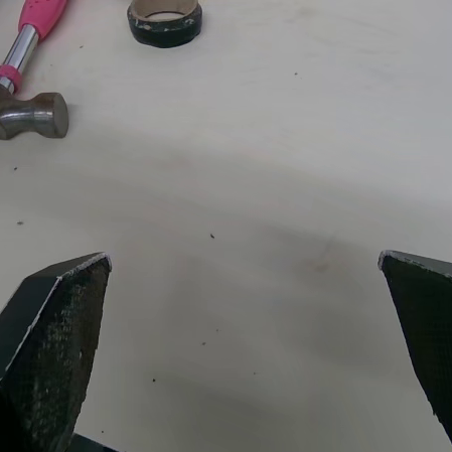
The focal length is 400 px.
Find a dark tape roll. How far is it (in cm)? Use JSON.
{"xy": [163, 34], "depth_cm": 21.3}
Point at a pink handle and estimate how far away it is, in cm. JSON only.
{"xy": [40, 14], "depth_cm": 21.7}
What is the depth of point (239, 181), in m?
0.17
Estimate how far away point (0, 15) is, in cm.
23.1
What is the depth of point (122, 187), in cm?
16.6
